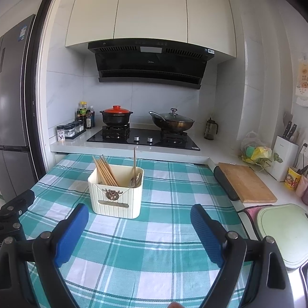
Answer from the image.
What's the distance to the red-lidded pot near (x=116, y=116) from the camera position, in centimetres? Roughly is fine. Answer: 98 cm
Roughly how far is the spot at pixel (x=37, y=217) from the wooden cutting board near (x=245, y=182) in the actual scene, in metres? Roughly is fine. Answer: 0.84 m
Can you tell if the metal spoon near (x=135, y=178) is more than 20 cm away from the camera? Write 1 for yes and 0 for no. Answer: 1
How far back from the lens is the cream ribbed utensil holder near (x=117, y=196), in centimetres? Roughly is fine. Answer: 39 cm
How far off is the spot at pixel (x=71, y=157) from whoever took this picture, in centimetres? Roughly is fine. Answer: 77 cm
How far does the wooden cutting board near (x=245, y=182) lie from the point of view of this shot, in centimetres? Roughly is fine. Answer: 55 cm
